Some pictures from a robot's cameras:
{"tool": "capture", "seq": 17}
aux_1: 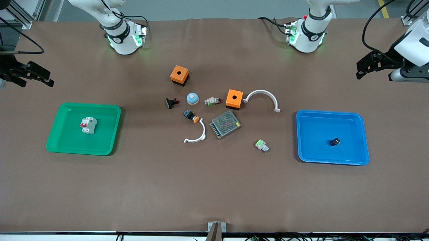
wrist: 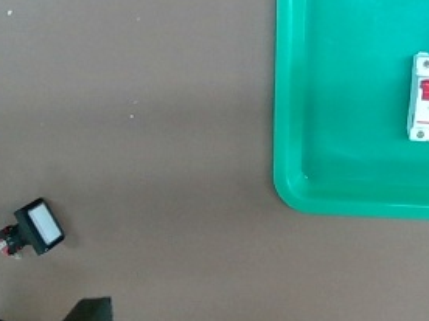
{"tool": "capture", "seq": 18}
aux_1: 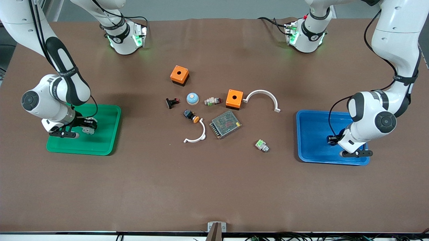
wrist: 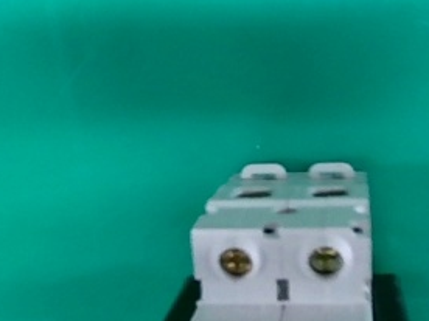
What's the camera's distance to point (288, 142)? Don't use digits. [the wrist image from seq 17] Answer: Fifty-eight centimetres
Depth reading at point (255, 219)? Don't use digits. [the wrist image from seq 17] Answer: Sixty-two centimetres
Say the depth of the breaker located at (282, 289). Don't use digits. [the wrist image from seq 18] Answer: Twelve centimetres
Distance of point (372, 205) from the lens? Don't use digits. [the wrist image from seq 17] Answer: Fifty-seven centimetres
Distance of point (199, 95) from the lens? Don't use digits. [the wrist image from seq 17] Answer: Sixty-one centimetres
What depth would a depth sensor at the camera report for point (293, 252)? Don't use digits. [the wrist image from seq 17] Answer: Sixty-two centimetres
